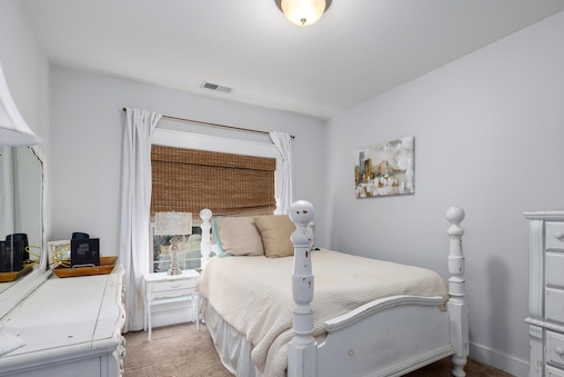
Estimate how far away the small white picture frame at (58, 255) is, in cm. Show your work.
Edges: (53, 240), (53, 268)
Real size ≈ 20.2 cm
Size in the image = 268 - 240 = 28 px
Focal length ≈ 310 px
Depth = focal length * real size / size in the image = 310 * 20.2 / 28 = 223.6 cm
